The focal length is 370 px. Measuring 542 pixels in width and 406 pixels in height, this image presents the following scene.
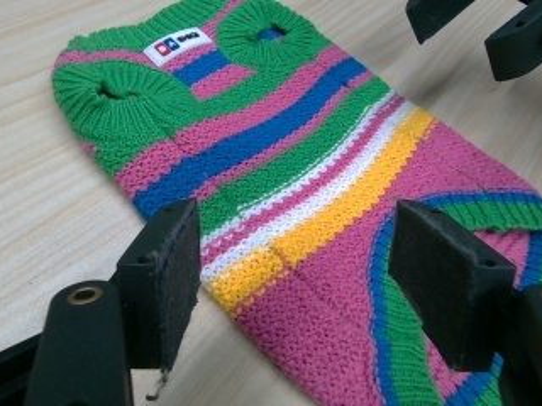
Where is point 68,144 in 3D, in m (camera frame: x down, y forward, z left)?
(-0.027, 0.170, 0.095)

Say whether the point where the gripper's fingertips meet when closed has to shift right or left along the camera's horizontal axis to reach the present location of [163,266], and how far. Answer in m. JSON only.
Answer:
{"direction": "left", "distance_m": 0.028}

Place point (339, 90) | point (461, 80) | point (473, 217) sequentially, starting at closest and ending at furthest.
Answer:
point (473, 217) → point (339, 90) → point (461, 80)

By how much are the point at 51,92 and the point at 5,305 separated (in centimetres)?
10.9

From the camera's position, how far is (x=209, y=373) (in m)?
0.131

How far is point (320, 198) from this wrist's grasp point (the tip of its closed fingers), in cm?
6.1

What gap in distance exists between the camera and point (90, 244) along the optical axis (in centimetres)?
14.7

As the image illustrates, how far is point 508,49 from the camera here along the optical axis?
151 millimetres

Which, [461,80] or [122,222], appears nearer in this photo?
[122,222]

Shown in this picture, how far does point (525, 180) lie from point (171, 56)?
215 millimetres

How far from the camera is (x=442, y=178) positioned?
193mm

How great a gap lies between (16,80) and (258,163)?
132 millimetres

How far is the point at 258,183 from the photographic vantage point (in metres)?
0.169

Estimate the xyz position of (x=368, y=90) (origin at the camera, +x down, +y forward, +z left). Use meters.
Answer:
(-0.066, 0.217, -0.057)

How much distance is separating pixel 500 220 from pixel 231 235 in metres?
0.133

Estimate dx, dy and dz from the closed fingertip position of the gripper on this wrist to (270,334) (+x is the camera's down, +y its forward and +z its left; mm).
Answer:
(41, 22, 8)

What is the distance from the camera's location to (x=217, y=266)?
0.145 meters

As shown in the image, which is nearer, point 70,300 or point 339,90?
point 70,300

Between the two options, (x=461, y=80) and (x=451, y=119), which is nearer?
(x=451, y=119)

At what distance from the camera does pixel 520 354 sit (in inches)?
2.56

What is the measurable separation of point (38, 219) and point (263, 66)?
0.464 feet

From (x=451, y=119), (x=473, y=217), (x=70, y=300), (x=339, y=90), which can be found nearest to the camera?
(x=70, y=300)

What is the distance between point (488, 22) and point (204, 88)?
0.259m

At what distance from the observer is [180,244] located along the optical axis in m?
0.081

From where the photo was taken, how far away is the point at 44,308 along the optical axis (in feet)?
0.432

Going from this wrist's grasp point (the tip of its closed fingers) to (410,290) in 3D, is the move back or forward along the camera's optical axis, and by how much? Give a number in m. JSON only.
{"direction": "back", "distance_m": 0.020}

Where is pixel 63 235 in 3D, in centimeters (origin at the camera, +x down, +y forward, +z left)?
(1.3, 14.7, 8.4)
